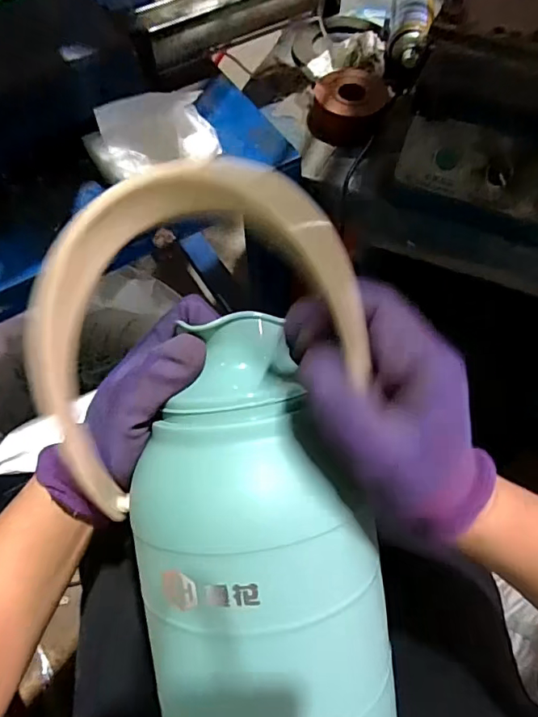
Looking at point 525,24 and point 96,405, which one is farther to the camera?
point 525,24

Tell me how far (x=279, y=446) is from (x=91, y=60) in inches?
17.23

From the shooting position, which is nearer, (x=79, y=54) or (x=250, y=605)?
(x=250, y=605)

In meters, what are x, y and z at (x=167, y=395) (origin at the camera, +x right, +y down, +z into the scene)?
(-0.056, 0.020, 0.268)

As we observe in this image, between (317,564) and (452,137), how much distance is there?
1.642ft

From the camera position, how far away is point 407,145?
57.2cm

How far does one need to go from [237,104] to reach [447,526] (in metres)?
0.547

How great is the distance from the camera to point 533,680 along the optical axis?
20.50 inches

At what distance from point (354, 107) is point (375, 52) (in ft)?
0.420

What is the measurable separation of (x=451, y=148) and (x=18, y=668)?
24.35 inches

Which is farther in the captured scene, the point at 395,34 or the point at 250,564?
the point at 395,34

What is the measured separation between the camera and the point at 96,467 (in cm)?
27.4

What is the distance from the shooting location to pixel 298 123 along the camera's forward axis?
688mm

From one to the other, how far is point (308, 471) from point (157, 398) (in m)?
0.091

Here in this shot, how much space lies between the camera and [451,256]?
66.0 cm

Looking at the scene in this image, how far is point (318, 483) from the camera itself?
25.1cm

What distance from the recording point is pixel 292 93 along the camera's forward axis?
721 millimetres

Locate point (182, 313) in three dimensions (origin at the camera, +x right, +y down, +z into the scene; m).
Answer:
(-0.054, -0.028, 0.303)

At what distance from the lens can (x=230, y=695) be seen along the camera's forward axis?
24.3 cm

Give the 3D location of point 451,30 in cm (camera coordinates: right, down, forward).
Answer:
(18.8, -33.9, 50.0)

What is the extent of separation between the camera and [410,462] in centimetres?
22.3

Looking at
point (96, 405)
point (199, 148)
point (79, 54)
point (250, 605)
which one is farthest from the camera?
point (199, 148)

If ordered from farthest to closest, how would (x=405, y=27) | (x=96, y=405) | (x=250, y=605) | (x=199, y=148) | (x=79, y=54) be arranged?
(x=405, y=27)
(x=199, y=148)
(x=79, y=54)
(x=96, y=405)
(x=250, y=605)
